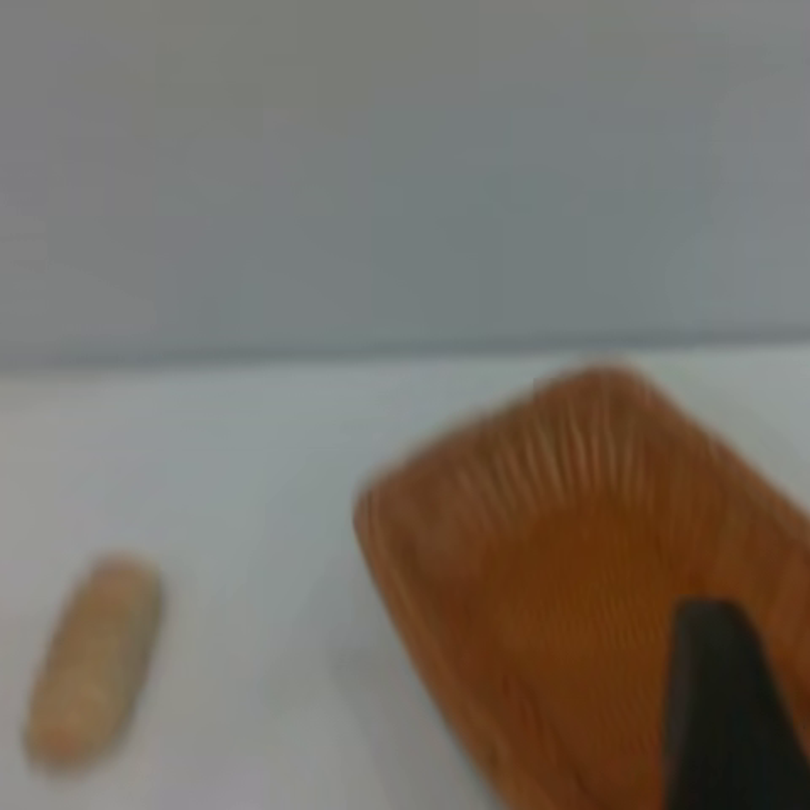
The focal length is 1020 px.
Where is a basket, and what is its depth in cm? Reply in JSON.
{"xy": [534, 549], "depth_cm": 64.8}
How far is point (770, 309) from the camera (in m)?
0.746
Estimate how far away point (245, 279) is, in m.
0.774
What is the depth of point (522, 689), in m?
0.573
